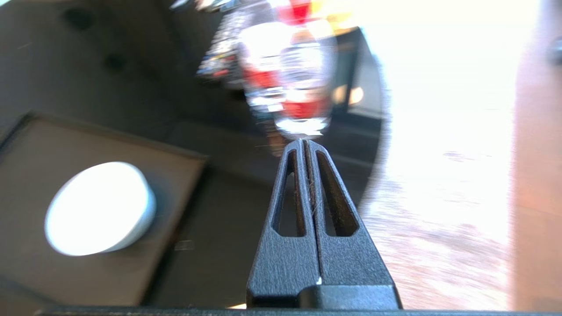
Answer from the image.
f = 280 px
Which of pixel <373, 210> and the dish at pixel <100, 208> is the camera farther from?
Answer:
Pixel <373, 210>
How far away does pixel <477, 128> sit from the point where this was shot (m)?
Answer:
~0.902m
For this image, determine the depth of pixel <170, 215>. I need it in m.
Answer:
~0.388m
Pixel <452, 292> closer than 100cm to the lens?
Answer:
Yes
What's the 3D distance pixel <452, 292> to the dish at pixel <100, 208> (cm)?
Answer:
~78.6cm
